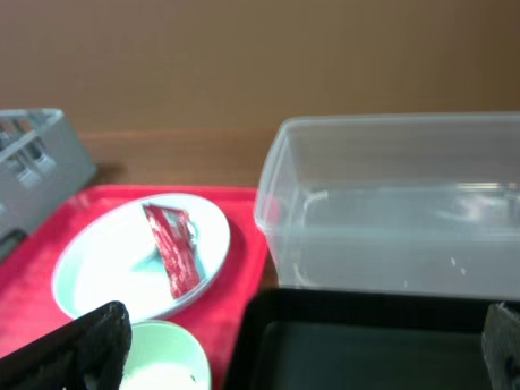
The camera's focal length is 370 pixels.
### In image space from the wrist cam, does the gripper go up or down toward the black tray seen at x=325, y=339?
down

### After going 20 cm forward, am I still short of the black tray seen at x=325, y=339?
no

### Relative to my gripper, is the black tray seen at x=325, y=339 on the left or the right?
right

